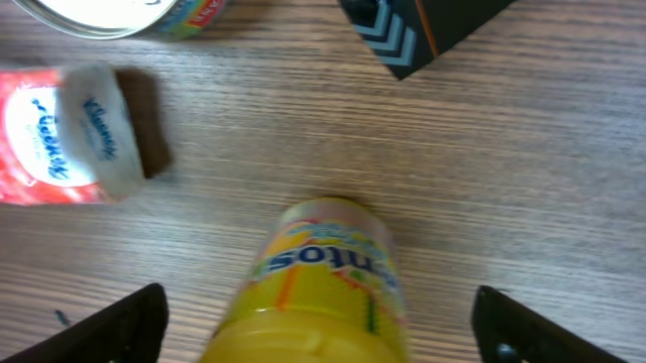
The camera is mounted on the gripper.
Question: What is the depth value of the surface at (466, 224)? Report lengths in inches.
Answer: Around 5.5 inches

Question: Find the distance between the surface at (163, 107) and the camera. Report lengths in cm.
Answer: Around 13.9 centimeters

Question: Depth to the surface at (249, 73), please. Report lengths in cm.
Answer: Around 12.9 centimeters

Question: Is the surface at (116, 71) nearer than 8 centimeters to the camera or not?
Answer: No

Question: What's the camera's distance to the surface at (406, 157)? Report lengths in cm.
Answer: Around 13.3 centimeters

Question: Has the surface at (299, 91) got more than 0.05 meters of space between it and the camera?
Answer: Yes

